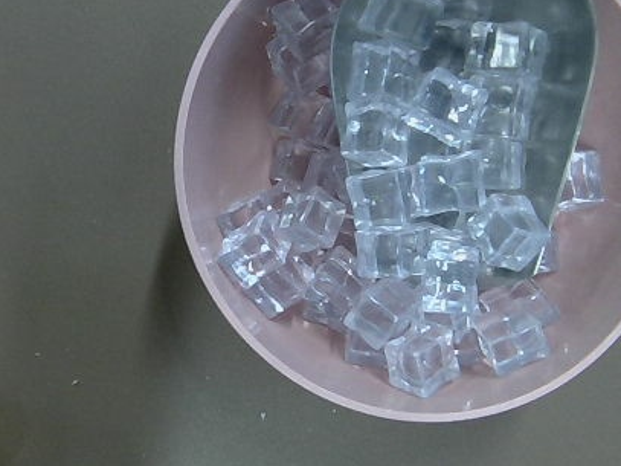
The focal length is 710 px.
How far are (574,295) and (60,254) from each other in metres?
0.249

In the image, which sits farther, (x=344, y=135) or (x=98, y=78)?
(x=98, y=78)

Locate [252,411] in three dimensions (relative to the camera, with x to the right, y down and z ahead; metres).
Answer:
(-0.030, 0.093, 0.364)

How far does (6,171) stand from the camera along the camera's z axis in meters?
0.355

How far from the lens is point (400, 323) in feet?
0.958

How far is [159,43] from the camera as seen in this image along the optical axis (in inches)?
14.38

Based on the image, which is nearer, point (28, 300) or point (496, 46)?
point (496, 46)

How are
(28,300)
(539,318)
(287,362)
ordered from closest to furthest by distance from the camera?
(287,362)
(539,318)
(28,300)

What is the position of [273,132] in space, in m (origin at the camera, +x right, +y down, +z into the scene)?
(-0.018, -0.050, 0.351)

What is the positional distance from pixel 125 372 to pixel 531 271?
204 millimetres

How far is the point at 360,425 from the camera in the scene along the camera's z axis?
1.214ft

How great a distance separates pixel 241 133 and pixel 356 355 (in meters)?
0.117

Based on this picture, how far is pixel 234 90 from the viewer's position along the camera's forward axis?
0.315 m

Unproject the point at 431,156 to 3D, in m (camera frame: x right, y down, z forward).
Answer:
(0.048, -0.031, 0.290)

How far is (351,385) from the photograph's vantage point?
11.76 inches

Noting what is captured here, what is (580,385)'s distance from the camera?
384 mm

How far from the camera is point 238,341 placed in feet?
1.200

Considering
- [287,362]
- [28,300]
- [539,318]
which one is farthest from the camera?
[28,300]

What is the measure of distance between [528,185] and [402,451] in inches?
6.27

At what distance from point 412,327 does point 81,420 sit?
18.1 centimetres

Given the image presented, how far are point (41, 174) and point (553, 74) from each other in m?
0.246

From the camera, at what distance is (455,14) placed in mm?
291
